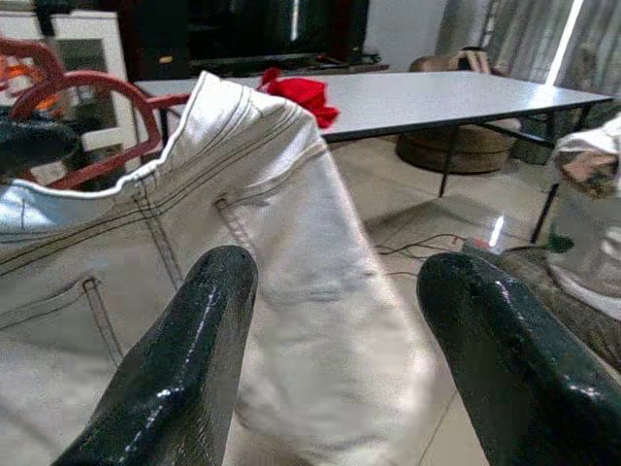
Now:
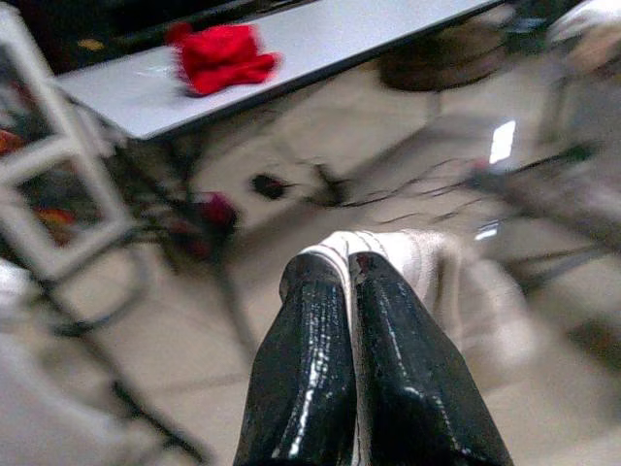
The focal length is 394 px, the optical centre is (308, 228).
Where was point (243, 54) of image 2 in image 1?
[314, 103]
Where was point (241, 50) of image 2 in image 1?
[313, 100]
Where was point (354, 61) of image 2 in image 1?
[398, 131]
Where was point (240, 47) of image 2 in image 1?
[313, 97]
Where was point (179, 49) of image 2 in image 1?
[270, 88]
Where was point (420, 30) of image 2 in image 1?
[452, 121]
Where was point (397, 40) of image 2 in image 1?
[433, 124]
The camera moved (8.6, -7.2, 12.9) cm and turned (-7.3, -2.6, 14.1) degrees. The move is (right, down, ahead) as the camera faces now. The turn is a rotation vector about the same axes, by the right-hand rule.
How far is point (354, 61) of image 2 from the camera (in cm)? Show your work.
Match in image 1: (398, 131)
Lens distortion: small
Corrected for the turn = (398, 131) rotated by (7.3, 2.6, -14.1) degrees = (387, 52)
Parallax in x = 387 − 354 = 33 px
Pixels from centre = 387 − 308 = 79 px
Depth = (focal length × move right − pixels from centre × move ahead) ÷ parallax = (394 × 8.6 − 79 × 12.9) ÷ 33 = (3388.4 − 1019.1) ÷ 33 = 2369.3 ÷ 33 = 71.8 cm
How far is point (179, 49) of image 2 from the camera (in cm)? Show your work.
Match in image 1: (270, 88)
Lens distortion: small
Corrected for the turn = (270, 88) rotated by (7.3, 2.6, -14.1) degrees = (245, 42)
Parallax in x = 245 − 179 = 66 px
Pixels from centre = 245 − 308 = -63 px
Depth = (focal length × move right − pixels from centre × move ahead) ÷ parallax = (394 × 8.6 − (-63) × 12.9) ÷ 66 = (3388.4 − (-812.7)) ÷ 66 = 4201.1 ÷ 66 = 63.7 cm
